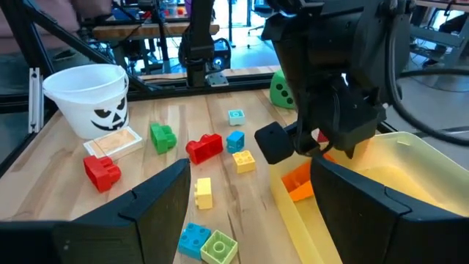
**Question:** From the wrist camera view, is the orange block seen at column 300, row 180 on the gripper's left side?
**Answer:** no

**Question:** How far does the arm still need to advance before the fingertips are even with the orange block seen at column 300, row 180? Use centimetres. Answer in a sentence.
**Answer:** Measured along the approach axis, the fingertips are short of the orange block seen at column 300, row 180 by 21.0 cm.

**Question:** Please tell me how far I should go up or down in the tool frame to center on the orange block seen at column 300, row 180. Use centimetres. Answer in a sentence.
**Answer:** The up/down move of the end effector in its own frame that lines it up with the orange block seen at column 300, row 180 is 13.7 cm down.

